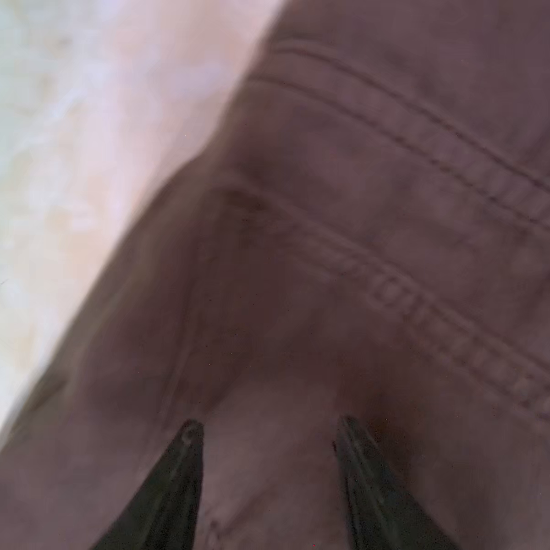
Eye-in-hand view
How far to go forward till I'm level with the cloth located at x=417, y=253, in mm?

Estimated 28 mm.

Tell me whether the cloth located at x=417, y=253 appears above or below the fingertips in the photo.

In the photo, the cloth located at x=417, y=253 is above the fingertips.

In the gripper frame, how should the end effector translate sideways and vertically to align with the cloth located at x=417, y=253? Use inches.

Shift 1.9 in to the right and 1.9 in up.

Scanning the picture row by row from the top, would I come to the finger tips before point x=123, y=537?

Yes.

